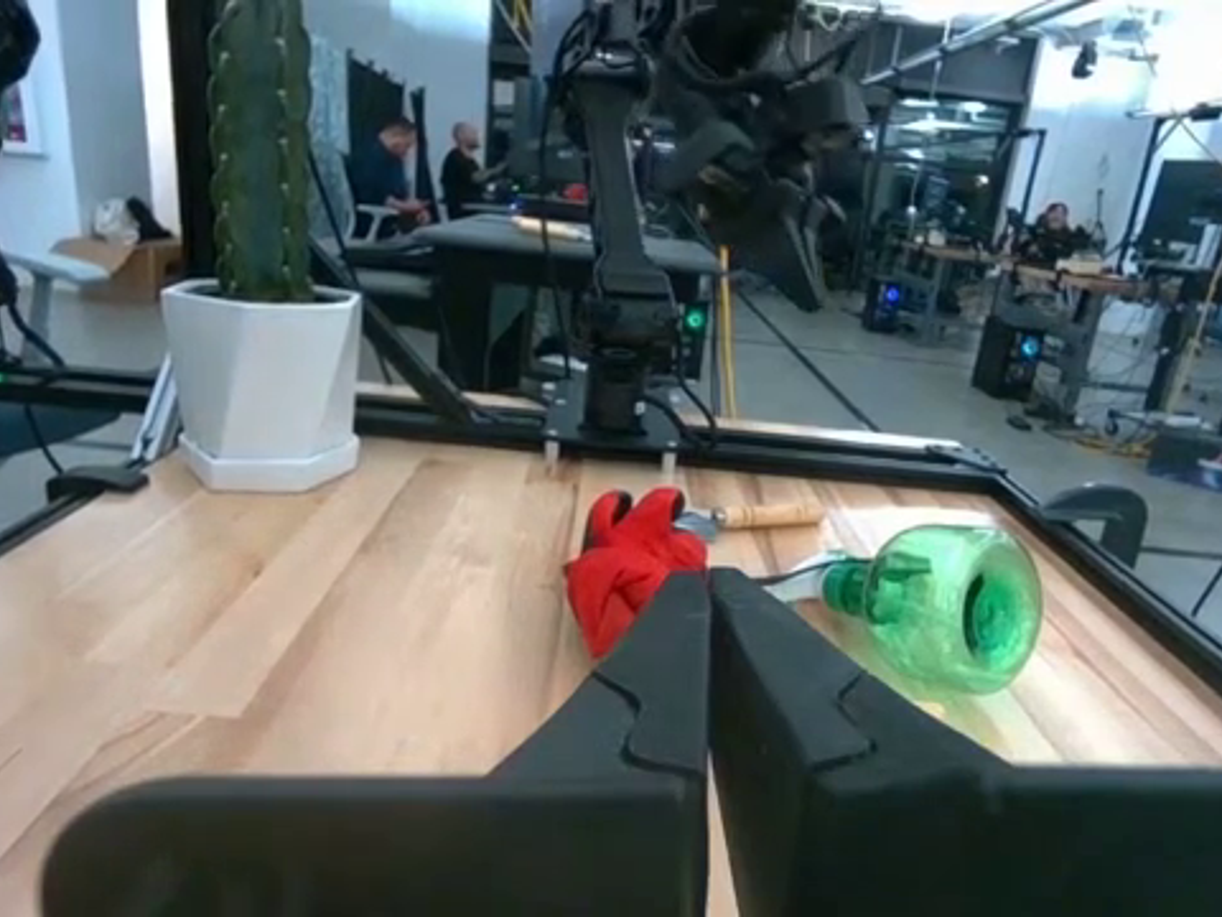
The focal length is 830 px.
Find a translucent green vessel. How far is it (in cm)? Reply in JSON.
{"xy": [943, 594], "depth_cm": 42.1}
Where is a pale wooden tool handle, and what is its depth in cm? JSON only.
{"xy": [795, 513], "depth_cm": 66.5}
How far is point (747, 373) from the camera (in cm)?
530.3
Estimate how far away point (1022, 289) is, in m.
5.605
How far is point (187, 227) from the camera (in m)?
0.678
